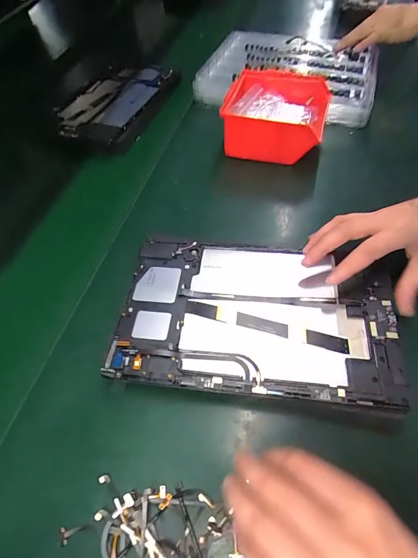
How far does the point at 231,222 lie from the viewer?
0.438 metres

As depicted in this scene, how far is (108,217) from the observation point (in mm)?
490

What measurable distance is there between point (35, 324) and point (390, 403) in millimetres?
342

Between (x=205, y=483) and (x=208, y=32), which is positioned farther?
(x=208, y=32)

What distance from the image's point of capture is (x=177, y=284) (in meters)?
0.335

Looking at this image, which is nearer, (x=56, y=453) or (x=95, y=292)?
(x=56, y=453)

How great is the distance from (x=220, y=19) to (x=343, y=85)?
0.697 meters

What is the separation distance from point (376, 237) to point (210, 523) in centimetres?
26.3

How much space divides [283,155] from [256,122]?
0.059m

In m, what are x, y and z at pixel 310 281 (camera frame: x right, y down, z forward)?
(0.103, 0.003, 0.344)

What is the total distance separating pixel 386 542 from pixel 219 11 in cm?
122.2

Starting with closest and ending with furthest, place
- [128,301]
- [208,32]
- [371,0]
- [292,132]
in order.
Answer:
[128,301] < [292,132] < [371,0] < [208,32]

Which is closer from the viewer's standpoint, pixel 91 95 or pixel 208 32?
pixel 91 95

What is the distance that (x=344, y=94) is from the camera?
51.6 centimetres

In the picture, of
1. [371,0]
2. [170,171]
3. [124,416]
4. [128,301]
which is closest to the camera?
[124,416]

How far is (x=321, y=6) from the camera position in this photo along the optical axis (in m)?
0.960

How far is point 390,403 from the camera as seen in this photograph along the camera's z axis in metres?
0.255

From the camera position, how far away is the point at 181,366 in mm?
285

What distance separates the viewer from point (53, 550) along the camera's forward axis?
23.8 cm

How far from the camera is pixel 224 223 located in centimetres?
43.7

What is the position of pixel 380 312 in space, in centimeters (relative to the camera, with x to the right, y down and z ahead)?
(15.1, 3.0, 29.7)

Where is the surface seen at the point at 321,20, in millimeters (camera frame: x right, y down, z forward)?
(324, -748, 974)

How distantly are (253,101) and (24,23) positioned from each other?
824mm
